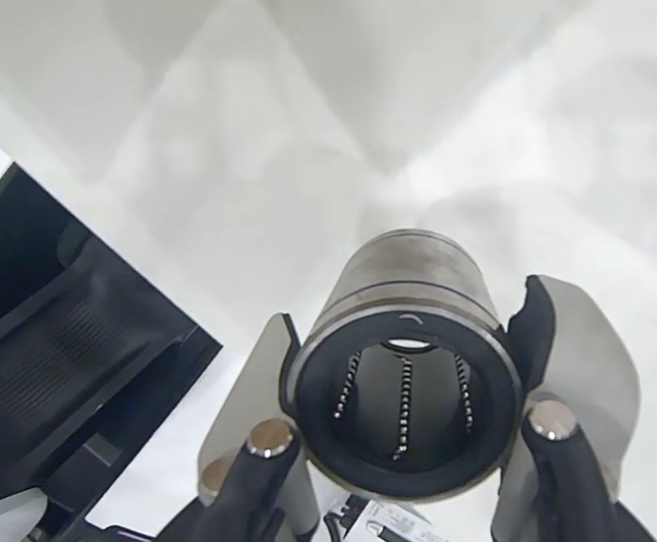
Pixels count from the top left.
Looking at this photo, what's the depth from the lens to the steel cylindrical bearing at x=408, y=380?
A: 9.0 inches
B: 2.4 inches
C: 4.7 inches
C

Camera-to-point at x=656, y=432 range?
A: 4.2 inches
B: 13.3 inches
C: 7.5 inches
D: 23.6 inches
C

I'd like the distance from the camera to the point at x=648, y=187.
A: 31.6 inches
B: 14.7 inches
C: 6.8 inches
C

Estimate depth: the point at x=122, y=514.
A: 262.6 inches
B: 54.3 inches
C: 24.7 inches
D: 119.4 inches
C

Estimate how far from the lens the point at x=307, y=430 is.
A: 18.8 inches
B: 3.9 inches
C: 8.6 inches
B

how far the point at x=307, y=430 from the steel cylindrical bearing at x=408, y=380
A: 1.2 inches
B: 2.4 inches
A

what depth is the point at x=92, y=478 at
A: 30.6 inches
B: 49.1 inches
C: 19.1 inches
A

